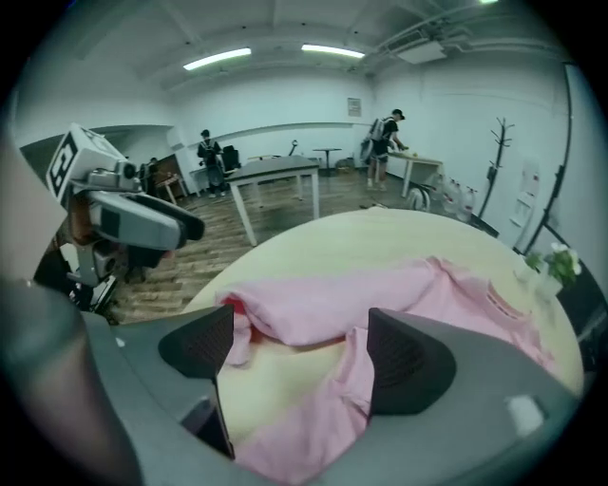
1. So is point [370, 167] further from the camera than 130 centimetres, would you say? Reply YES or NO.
YES
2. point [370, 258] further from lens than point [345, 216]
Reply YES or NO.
NO
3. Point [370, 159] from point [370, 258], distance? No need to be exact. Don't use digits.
Three hundred centimetres
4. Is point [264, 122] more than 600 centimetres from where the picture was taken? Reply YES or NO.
NO
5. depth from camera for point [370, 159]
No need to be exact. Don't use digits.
Two hundred forty-eight centimetres
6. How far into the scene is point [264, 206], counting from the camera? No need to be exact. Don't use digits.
Two hundred forty centimetres
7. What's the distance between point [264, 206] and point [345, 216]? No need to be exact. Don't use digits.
Two hundred nineteen centimetres
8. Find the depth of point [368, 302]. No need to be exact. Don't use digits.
Sixteen centimetres
